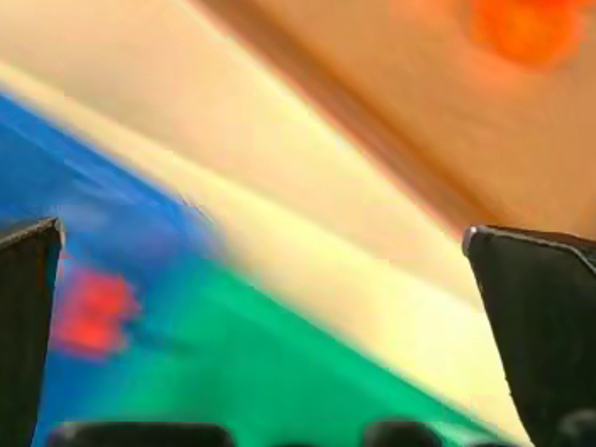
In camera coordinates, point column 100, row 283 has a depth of 9.5 inches.
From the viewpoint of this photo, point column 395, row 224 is 12.5 inches away.
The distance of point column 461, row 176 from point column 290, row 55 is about 4.1 inches.
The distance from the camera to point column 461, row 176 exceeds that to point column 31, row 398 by 10.1 inches.
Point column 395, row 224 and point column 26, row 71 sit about 7.3 inches from each other.
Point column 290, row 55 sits 13.4 inches from the camera.
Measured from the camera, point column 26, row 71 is 11.6 inches away.
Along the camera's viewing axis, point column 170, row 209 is 8.8 inches out.
